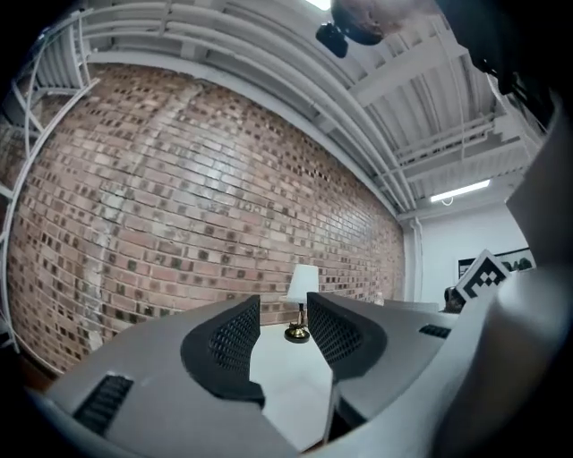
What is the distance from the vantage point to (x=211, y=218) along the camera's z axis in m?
0.62

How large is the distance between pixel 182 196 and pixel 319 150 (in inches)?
50.18

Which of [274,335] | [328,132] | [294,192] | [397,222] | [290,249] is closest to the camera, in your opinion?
[274,335]

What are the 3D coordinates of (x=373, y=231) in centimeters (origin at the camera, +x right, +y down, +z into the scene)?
(124.8, 4.4, 172.1)

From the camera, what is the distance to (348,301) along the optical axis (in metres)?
0.09

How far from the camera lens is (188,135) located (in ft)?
1.90

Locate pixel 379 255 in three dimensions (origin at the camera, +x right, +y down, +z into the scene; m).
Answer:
(1.368, 0.400, 1.733)

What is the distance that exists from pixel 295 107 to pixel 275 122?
49.0cm

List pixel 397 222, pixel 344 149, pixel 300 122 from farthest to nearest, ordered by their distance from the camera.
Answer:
1. pixel 397 222
2. pixel 344 149
3. pixel 300 122

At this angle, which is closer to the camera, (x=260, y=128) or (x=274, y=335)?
(x=274, y=335)

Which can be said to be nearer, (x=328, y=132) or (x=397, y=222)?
(x=328, y=132)

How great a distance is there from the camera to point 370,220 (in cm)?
169.8

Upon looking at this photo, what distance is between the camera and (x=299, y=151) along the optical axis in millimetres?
1072

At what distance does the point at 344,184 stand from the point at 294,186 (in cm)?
77.6

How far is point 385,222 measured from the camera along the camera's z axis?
7.089 feet

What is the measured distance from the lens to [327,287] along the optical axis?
994mm

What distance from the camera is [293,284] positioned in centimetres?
61.9

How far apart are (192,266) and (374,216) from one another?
2230mm

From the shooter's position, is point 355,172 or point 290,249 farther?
point 355,172

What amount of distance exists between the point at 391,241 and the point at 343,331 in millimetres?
2999

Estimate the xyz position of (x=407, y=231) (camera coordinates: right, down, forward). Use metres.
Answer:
(3.553, 0.089, 3.153)

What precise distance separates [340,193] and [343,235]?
1.468ft

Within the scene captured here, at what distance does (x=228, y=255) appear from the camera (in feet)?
2.10
